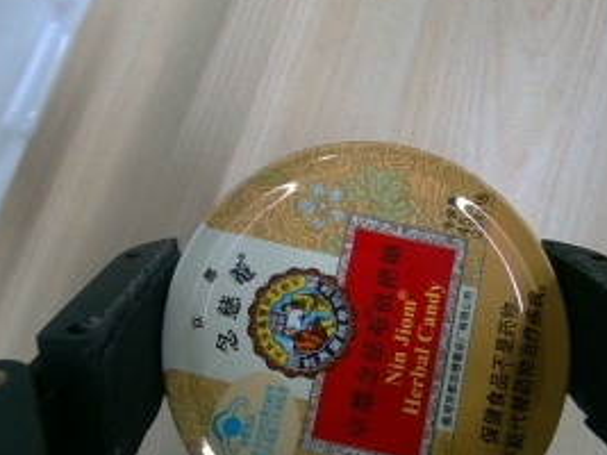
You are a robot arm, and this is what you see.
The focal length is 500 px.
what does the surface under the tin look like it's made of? light wood or wood laminate
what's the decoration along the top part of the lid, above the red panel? leaves and a pale blue flower
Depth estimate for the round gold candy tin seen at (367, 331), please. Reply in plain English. 8 centimeters from the camera.
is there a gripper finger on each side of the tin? Yes, there's a dark finger on both the left and right of it.
